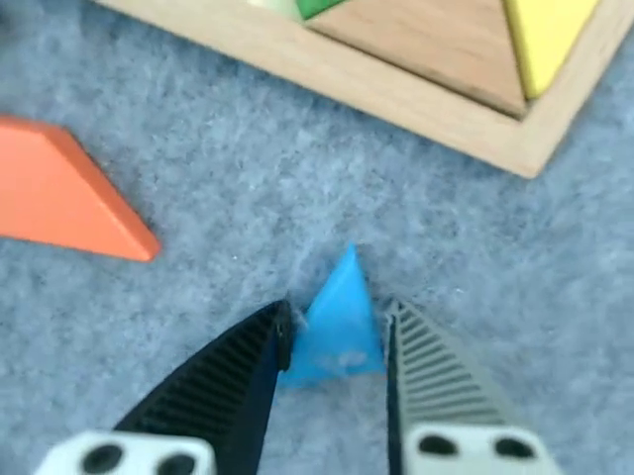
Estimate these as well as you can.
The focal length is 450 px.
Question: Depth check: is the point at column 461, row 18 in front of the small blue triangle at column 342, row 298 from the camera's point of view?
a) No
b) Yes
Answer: b

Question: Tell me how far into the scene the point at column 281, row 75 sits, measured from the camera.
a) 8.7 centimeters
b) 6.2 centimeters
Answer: a

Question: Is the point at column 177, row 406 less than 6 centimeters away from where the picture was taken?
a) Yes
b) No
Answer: b

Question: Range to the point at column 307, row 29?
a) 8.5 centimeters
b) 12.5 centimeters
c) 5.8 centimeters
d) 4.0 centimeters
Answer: a

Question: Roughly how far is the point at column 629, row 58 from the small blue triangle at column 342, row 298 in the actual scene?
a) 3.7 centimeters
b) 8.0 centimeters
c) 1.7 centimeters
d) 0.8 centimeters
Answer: b

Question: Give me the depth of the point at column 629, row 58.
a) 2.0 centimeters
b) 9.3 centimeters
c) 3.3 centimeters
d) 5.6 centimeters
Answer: b

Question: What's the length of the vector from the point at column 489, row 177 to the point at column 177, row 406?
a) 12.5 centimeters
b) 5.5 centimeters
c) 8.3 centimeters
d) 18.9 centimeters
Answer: c

